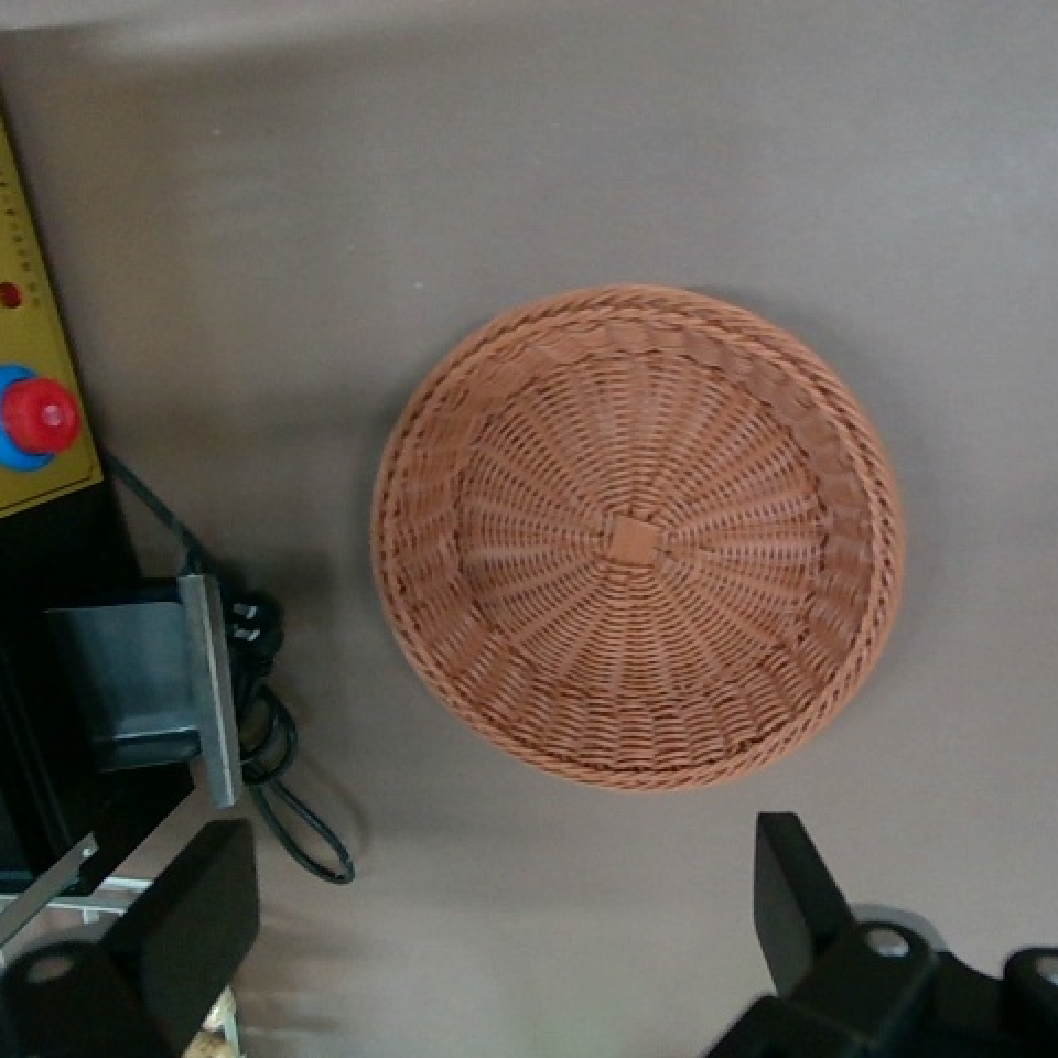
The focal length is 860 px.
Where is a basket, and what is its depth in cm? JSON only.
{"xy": [640, 512], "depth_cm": 50.4}
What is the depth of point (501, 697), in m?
0.53
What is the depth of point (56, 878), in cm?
47.9
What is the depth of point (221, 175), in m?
0.48
